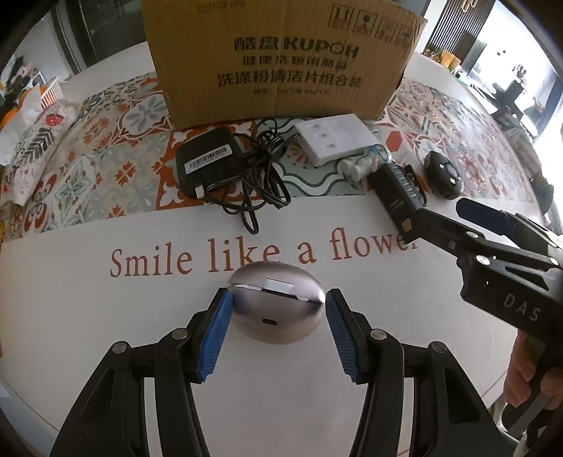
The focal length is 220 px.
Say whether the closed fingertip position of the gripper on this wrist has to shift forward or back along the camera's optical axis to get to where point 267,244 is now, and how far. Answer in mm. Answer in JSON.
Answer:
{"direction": "forward", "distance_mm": 31}

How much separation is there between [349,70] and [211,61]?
12.0 cm

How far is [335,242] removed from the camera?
0.545ft

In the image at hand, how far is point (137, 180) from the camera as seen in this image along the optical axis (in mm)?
171

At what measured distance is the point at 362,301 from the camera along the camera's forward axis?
153mm

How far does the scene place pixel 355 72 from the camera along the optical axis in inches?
5.79

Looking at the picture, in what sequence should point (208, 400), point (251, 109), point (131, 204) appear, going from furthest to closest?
point (251, 109) → point (131, 204) → point (208, 400)

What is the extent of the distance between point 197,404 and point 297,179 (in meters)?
0.202

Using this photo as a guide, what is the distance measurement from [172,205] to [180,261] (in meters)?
0.050

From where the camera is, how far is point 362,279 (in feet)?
0.519

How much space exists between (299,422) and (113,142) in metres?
0.343

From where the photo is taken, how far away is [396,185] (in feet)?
0.522

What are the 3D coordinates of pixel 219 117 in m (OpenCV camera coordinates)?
(-0.060, -0.121, 0.186)

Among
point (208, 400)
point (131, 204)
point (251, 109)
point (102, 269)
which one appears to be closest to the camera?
point (208, 400)

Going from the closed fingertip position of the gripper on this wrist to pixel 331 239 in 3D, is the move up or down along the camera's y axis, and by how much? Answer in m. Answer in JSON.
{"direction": "up", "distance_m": 0.035}

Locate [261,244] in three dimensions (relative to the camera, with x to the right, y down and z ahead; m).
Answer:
(-0.013, 0.004, 0.161)

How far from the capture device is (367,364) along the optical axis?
64 millimetres

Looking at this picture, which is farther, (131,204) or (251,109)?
(251,109)

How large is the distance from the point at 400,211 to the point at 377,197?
29mm

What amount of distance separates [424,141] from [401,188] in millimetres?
146

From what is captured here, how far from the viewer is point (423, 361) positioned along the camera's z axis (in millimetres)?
60

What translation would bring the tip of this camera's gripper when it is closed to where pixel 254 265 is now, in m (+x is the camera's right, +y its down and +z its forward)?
(-0.015, -0.018, 0.001)

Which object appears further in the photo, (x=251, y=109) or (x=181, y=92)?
(x=251, y=109)

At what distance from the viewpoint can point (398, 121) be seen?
228mm

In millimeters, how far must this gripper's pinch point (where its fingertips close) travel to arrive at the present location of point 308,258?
42

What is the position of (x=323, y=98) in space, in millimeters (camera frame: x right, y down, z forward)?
(44, -139, 180)
